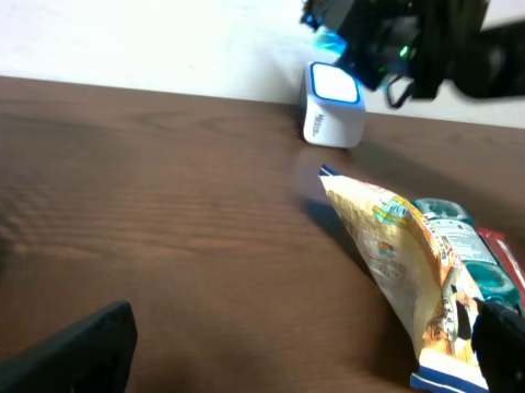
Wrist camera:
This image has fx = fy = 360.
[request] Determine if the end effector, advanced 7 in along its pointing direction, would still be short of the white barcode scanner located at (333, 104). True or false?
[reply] true
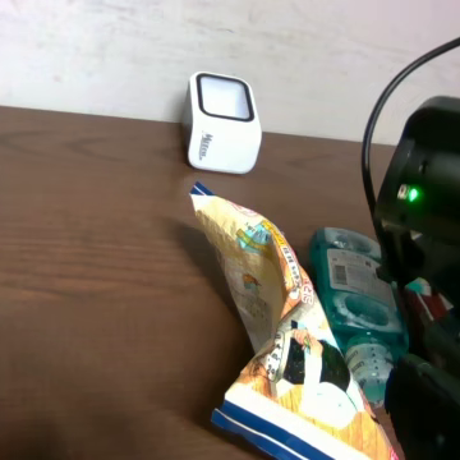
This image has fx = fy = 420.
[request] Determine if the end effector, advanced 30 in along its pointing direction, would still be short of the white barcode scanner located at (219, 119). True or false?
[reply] false
